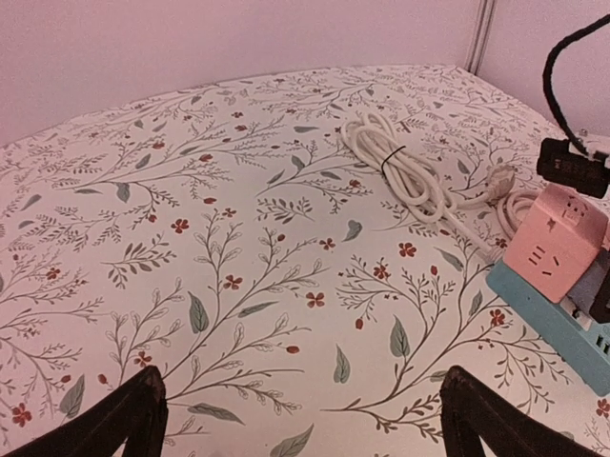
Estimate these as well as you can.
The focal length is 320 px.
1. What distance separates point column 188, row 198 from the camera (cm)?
30.0
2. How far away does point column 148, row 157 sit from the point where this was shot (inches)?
13.7
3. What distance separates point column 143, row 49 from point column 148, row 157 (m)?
0.217
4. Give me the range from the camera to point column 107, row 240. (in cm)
25.7
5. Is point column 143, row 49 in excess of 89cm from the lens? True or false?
false
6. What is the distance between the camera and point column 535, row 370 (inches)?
7.2
